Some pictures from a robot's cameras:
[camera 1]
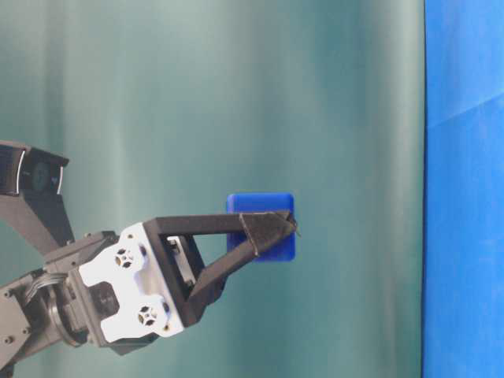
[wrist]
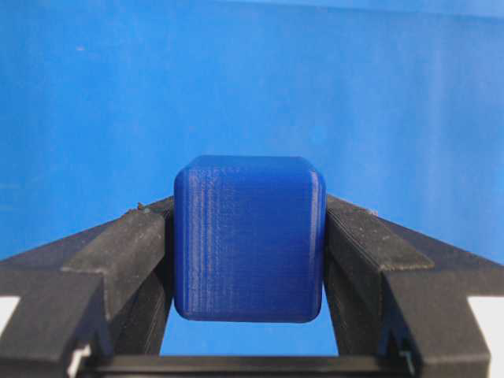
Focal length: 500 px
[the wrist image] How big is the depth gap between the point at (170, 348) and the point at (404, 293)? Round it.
11 inches
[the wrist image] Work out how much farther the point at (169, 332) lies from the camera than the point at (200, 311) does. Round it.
10 inches
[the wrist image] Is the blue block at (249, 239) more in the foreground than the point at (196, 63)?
yes
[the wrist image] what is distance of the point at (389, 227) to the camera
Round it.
5 inches
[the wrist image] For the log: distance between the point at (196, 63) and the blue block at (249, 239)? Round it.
10 inches
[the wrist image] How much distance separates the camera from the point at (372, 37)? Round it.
14 inches
